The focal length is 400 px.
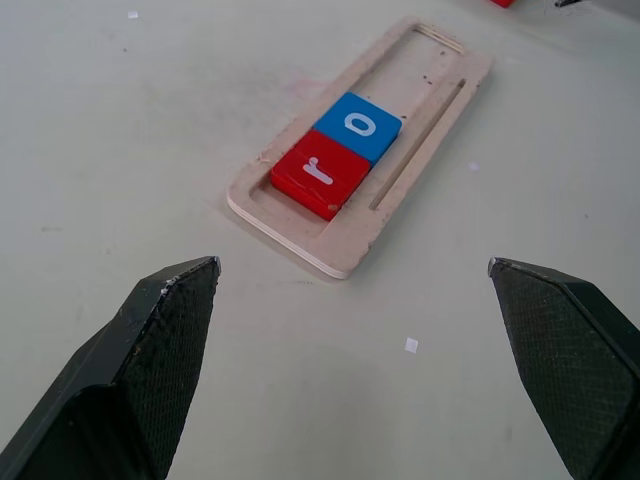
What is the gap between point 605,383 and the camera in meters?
0.06

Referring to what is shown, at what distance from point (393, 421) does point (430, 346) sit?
0.03 metres

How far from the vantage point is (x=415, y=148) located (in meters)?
0.19

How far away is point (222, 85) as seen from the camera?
192 mm

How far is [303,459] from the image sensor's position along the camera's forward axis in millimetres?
120

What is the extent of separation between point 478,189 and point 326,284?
9.0cm

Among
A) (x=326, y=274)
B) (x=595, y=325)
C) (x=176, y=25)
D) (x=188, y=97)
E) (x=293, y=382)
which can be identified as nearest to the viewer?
(x=595, y=325)

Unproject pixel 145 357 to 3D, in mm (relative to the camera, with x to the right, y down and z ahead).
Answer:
(-28, 19, 63)

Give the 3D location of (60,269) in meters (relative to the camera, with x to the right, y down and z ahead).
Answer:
(-0.091, 0.010, 0.137)

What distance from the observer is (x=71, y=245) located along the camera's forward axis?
141 mm

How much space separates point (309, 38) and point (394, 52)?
48mm

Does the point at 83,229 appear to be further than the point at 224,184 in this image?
No

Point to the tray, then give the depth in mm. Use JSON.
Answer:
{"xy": [400, 140], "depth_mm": 185}

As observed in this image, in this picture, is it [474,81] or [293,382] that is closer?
[293,382]

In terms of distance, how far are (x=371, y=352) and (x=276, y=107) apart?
12.3 centimetres

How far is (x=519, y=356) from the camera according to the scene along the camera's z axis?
0.09 metres

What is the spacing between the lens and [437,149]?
0.633 feet

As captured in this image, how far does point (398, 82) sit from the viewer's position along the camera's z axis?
0.21m
